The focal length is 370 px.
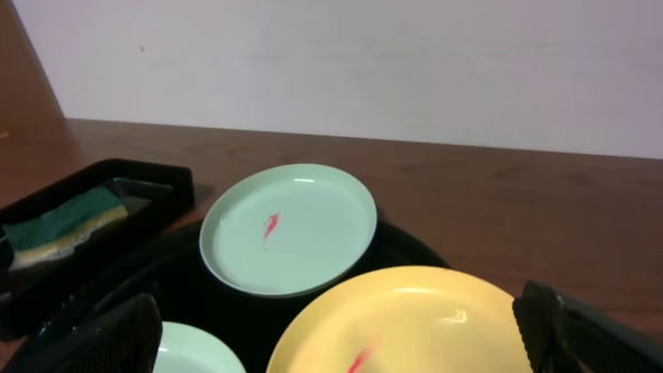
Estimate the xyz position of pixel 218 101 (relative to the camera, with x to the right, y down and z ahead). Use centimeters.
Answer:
(-22.3, -16.7, 71.5)

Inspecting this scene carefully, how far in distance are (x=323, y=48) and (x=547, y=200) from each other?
15.48 inches

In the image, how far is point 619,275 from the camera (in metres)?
0.33

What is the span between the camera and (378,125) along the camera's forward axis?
62.1cm

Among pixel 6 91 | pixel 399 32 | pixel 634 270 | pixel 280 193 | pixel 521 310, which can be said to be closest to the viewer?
pixel 521 310

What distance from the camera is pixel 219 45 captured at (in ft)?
2.14

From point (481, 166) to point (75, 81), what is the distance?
2.929 ft

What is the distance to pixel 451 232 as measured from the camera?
400 mm

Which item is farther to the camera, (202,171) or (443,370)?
(202,171)

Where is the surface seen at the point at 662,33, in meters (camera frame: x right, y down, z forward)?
(0.396, -0.184, 0.436)

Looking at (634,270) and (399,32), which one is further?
(399,32)

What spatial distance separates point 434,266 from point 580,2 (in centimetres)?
38.5

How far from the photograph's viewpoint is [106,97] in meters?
0.82

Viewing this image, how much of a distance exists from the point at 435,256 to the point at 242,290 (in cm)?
18.0

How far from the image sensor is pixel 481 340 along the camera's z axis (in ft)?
0.88

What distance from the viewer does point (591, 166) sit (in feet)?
1.65

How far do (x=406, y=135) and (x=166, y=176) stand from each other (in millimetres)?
377

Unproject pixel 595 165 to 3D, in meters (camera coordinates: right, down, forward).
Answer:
(0.363, -0.029, 0.501)

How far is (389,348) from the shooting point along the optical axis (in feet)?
0.88

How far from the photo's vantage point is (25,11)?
779 mm

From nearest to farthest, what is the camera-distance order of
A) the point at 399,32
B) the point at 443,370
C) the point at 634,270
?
1. the point at 443,370
2. the point at 634,270
3. the point at 399,32

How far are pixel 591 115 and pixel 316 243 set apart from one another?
0.42 meters

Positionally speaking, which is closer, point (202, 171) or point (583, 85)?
point (583, 85)
